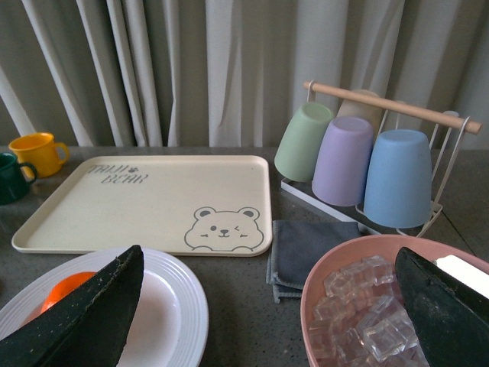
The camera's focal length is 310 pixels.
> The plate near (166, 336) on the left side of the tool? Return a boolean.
True
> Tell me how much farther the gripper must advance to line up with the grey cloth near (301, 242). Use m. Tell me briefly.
0.242 metres ahead.
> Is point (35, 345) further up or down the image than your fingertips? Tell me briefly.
In the image, point (35, 345) appears further down.
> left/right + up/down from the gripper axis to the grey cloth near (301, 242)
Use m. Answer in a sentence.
Move 0.067 metres to the right and 0.200 metres down.
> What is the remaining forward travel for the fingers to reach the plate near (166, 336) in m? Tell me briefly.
0.118 metres more.
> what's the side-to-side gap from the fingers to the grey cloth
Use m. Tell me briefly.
Probably 0.067 metres to the right.
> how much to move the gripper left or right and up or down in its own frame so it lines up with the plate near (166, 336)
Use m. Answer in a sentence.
Aligning the claw with the plate near (166, 336) in the tool frame takes 0.089 metres to the left and 0.222 metres down.
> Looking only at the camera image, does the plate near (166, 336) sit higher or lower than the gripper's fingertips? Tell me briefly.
In the camera image, the plate near (166, 336) appears lower than the gripper's fingertips.
